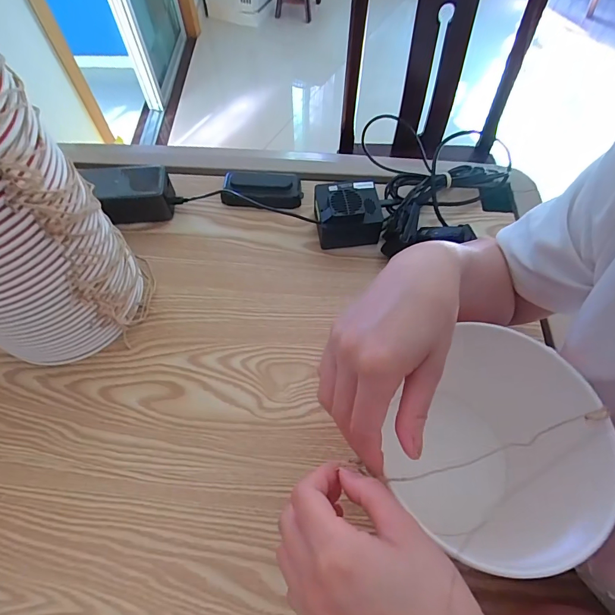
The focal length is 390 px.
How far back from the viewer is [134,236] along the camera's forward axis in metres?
0.508

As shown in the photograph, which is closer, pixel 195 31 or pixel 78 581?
pixel 78 581

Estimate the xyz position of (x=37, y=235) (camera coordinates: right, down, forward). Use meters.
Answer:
(-0.208, -0.055, 0.300)

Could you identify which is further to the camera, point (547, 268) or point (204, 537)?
point (204, 537)

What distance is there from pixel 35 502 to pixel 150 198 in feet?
1.121

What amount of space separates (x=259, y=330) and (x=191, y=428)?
4.95 inches

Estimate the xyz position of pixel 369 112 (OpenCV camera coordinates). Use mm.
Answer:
(361, -1143, 2285)

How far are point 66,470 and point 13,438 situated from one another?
0.069 meters

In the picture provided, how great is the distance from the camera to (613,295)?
271mm

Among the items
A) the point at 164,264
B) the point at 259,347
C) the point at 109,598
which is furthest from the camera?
the point at 164,264

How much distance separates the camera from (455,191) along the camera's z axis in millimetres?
544

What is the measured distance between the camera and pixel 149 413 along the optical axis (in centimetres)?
40.0

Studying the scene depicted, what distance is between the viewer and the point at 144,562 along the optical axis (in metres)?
0.339

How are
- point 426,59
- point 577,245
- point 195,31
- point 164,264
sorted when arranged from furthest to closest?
point 195,31, point 426,59, point 164,264, point 577,245

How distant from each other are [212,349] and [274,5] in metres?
2.403

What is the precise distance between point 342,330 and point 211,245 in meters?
0.307

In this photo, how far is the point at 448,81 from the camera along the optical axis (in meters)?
1.010

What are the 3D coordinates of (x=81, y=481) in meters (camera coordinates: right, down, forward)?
(-0.214, 0.165, 0.369)

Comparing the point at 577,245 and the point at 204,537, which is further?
the point at 204,537

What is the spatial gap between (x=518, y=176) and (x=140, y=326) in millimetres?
551

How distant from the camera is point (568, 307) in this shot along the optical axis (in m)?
0.324

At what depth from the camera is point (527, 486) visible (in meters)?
0.275

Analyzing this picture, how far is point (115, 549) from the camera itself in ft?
1.126
